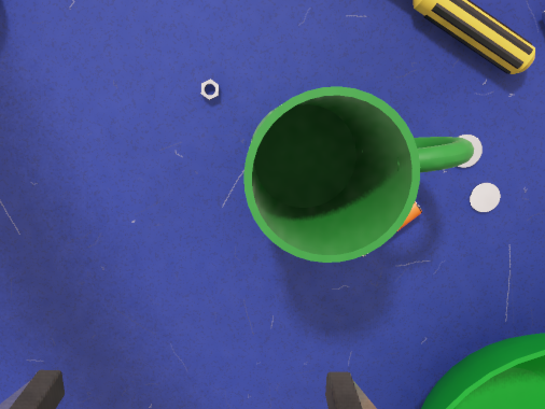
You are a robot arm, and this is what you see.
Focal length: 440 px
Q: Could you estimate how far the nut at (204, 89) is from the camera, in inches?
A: Approximately 9.9 in.
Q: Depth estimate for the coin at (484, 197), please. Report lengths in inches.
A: Close to 10.7 in.
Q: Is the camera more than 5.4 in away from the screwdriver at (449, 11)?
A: yes
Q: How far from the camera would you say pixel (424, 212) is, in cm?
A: Somewhere near 27.4 cm.
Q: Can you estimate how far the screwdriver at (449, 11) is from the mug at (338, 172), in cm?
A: Around 10.0 cm, point to point.
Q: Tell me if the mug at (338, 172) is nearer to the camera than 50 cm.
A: yes
